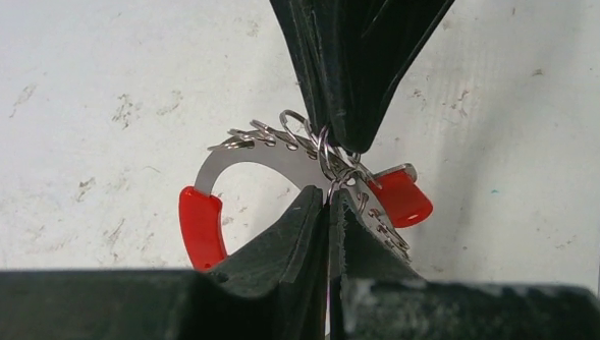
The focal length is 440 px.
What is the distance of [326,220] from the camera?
0.418ft

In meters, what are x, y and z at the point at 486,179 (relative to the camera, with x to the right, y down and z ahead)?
(0.101, 0.005, 0.231)

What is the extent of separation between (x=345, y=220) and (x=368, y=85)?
49mm

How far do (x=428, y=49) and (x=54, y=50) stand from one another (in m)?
0.384

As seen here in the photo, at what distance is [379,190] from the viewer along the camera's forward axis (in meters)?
0.163

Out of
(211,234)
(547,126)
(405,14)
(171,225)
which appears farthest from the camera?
(171,225)

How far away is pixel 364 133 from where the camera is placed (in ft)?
0.466

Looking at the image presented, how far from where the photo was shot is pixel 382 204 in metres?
0.164

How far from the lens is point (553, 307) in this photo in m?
0.030

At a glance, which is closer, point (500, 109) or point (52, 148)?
point (500, 109)

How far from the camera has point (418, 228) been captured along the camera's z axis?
0.775 ft

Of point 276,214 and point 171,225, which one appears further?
point 171,225

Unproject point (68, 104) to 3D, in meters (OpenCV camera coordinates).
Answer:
(-0.207, -0.060, 0.416)

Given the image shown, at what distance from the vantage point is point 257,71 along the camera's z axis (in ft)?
1.099

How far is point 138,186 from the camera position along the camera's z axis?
1.103 feet

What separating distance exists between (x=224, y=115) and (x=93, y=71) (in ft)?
0.562

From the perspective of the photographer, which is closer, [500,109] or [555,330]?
[555,330]

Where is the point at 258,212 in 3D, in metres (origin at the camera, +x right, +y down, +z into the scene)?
(-0.025, 0.026, 0.284)

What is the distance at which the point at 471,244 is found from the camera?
0.725 feet

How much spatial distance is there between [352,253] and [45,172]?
373mm

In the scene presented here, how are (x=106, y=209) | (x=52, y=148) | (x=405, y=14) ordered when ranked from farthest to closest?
(x=52, y=148), (x=106, y=209), (x=405, y=14)

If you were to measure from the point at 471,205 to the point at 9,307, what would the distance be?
0.737 feet

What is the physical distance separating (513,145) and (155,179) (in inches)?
9.62
